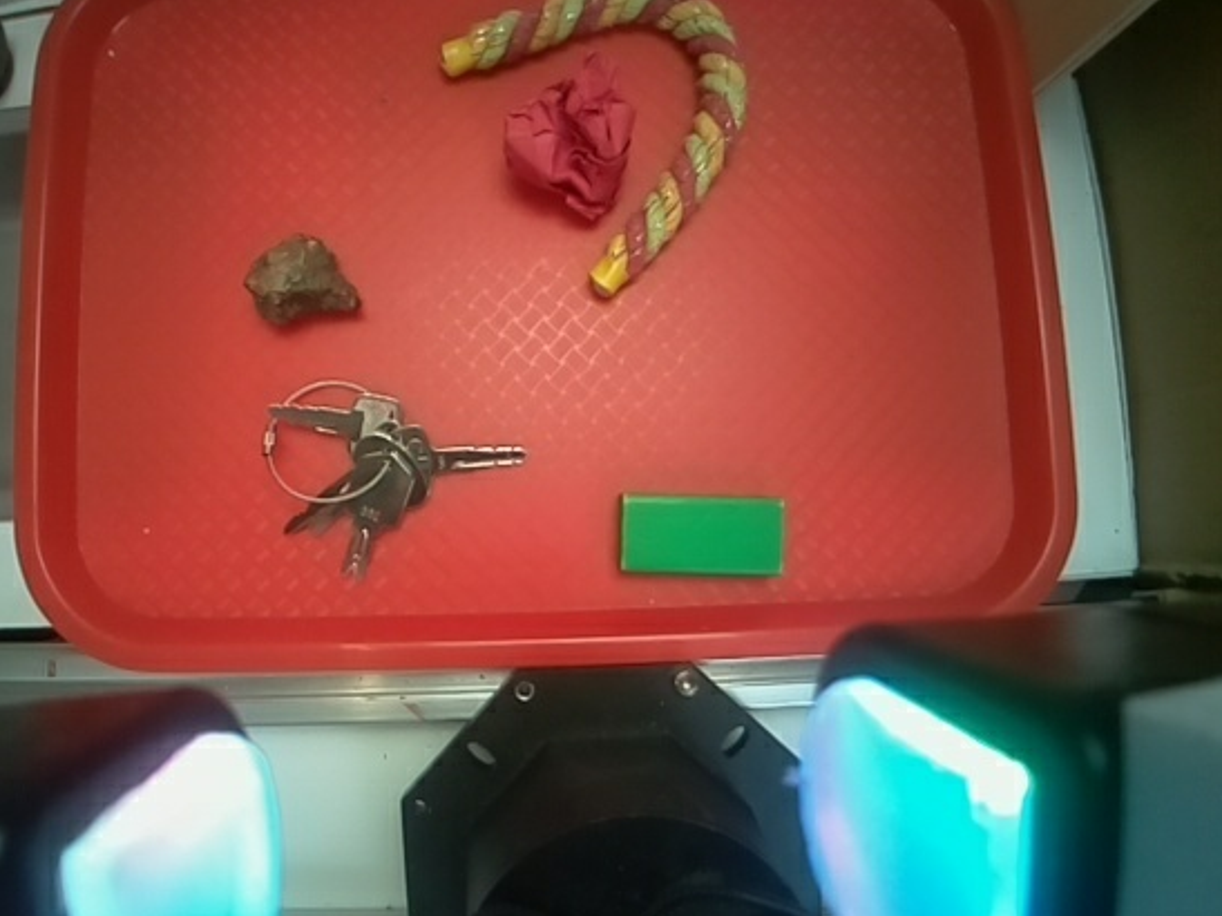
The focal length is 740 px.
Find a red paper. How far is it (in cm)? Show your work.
Pixel: (573, 137)
Opposite edges: (529, 186), (632, 107)
Span in the image = √((632 - 529)² + (186 - 107)²) = 130 px
True span ≈ 4.6 cm
Depth = focal length × true span / span in the image = 740 × 4.6 / 130 = 26.2 cm
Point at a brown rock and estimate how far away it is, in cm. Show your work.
Pixel: (300, 280)
Opposite edges: (256, 308), (340, 266)
Span in the image = √((340 - 256)² + (308 - 266)²) = 94 px
True span ≈ 3.5 cm
Depth = focal length × true span / span in the image = 740 × 3.5 / 94 = 27.6 cm
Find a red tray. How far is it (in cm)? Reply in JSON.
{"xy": [921, 371], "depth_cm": 29.0}
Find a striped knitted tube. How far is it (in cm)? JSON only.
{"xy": [711, 146], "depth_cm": 28.2}
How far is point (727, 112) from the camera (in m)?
0.281
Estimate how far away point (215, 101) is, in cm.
29.5
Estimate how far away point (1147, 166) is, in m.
0.274
